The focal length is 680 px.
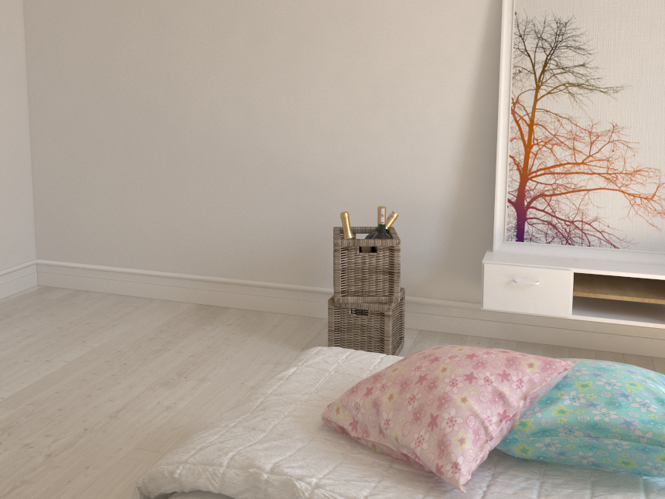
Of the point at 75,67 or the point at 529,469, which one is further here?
the point at 75,67

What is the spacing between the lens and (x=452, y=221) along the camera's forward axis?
321 centimetres

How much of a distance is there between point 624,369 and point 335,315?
170cm

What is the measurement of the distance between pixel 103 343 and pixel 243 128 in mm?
1226

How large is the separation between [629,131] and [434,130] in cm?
83

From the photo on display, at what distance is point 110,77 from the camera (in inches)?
143

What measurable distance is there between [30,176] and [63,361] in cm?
143

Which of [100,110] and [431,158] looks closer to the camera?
[431,158]

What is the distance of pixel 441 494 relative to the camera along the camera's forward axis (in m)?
1.14

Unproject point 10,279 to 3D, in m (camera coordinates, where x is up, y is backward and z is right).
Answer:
(-0.17, -3.86, -1.81)

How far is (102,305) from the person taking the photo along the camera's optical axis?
370 cm

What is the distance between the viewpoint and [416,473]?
122 centimetres

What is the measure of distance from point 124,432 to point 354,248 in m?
1.11

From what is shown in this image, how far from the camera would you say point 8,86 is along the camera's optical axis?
367 centimetres

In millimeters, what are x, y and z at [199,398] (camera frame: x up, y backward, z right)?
(-557, -2650, -503)

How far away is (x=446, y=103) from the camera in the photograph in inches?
122

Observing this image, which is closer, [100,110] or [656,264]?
[656,264]

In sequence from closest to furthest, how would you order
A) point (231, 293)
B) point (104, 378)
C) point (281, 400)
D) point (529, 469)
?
1. point (529, 469)
2. point (281, 400)
3. point (104, 378)
4. point (231, 293)

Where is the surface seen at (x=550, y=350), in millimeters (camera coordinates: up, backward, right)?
(-443, -3123, 965)

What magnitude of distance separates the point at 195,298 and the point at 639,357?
2.19 metres

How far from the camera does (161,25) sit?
3459mm

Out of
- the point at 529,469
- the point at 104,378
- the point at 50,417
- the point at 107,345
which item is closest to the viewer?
the point at 529,469

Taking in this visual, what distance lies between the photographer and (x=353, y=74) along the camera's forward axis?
3200 mm
